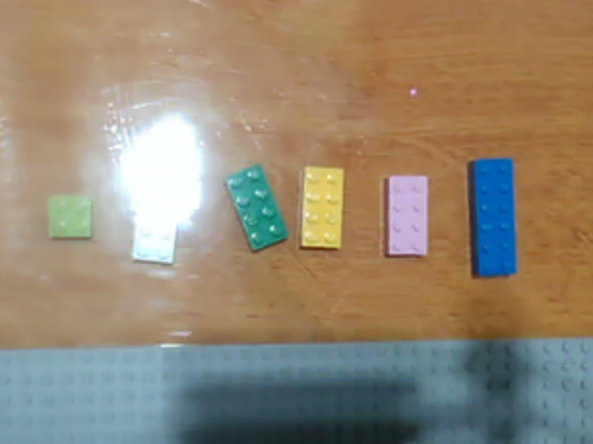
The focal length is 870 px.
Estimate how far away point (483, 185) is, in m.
0.357
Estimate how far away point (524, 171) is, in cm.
37.1
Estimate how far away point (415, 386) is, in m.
0.363
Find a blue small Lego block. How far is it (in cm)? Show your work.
Location: (491, 202)
Opposite edges: (490, 159), (495, 275)
Size in the image = sqrt((495 - 490)^2 + (275 - 159)^2) = 116 px
Real size ≈ 4.8 cm
Distance = focal length * real size / size in the image = 870 * 4.8 / 116 = 36.0 cm
